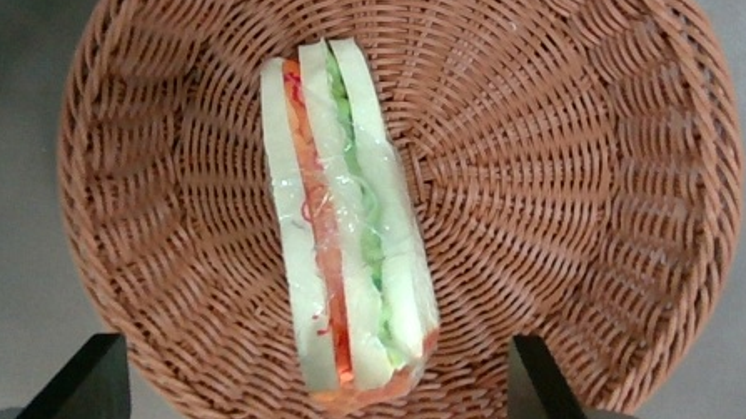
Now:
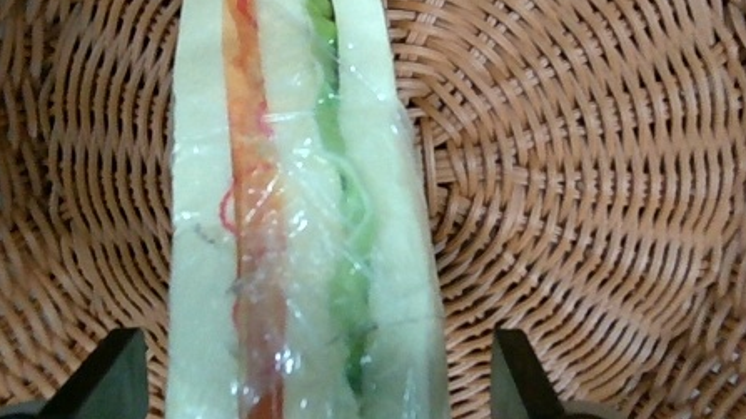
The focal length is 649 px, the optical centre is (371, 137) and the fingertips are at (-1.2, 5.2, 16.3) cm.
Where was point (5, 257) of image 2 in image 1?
[166, 257]
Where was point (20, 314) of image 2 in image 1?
[180, 291]
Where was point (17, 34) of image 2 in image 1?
[159, 122]
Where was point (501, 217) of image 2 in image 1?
[465, 197]
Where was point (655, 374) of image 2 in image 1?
[581, 286]
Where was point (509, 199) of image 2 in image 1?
[468, 186]
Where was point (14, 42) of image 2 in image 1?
[158, 127]
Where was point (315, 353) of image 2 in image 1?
[357, 273]
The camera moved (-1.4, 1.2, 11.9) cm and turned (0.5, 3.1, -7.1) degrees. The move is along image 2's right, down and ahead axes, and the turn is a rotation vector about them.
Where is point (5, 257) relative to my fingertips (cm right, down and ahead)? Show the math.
Same point in image 1: (166, 257)
Lens distortion: small
Corrected for the turn = (166, 257) rotated by (-0.5, -3.1, 7.1) degrees = (112, 236)
Shift in x = 112 - 5 = 107 px
Pixels from centre = 112 - 371 = -259 px
Depth = (focal length * move right - pixels from centre * move ahead) / shift = (649 * (-1.4) - (-259) * 11.9) / 107 = (-908.6 - (-3082.1)) / 107 = 2173.5 / 107 = 20.3 cm
Right of the camera = (x - centre x) * depth / focal length = (5 - 371) * 20.3 / 649 = -11.4 cm
Down from the camera = (y - centre y) * depth / focal length = (257 - 137) * 20.3 / 649 = 3.8 cm
From the fingertips = (right, down, depth) - fingertips = (-11.4, 3.8, 20.3) - (-1.2, 5.2, 16.3) = (-10.2, -1.4, 4.0) cm
Would closing now pinch that exact spot? no
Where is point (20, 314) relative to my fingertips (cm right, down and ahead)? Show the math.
Same point in image 1: (180, 291)
Lens distortion: small
Corrected for the turn = (180, 291) rotated by (-0.5, -3.1, 7.1) degrees = (122, 272)
Shift in x = 122 - 20 = 102 px
Pixels from centre = 122 - 371 = -249 px
Depth = (focal length * move right - pixels from centre * move ahead) / shift = (649 * (-1.4) - (-249) * 11.9) / 102 = (-908.6 - (-2963.1)) / 102 = 2054.5 / 102 = 20.1 cm
Right of the camera = (x - centre x) * depth / focal length = (20 - 371) * 20.1 / 649 = -10.9 cm
Down from the camera = (y - centre y) * depth / focal length = (314 - 137) * 20.1 / 649 = 5.5 cm
From the fingertips = (right, down, depth) - fingertips = (-10.9, 5.5, 20.1) - (-1.2, 5.2, 16.3) = (-9.7, 0.3, 3.8) cm
Would closing now pinch that exact spot? no
